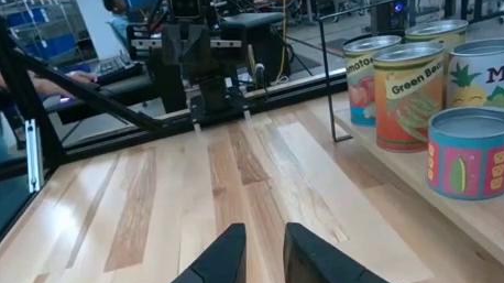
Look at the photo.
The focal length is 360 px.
<question>Does reaching the blue-topped can at 478,171 with the camera take a longer move than reaching the silver-topped can at 358,50?</question>
<answer>no</answer>
<question>To pan the camera from the silver-topped can at 358,50 toward the blue-topped can at 478,171, which way should it turn, right or left?</question>
<answer>right</answer>
<question>If y coordinates were measured upward from the bottom edge of the photo, which of the blue-topped can at 478,171 or the small can at 409,62 would have the larger y?</question>
<answer>the small can</answer>
<question>If the robot pushed the blue-topped can at 478,171 sideways toward the silver-topped can at 358,50, would it push to the right or left, as seen by the camera?</question>
<answer>left</answer>
<question>After turning the picture upside down, would the blue-topped can at 478,171 end up nearer the bottom edge than the silver-topped can at 358,50?</question>
<answer>no</answer>
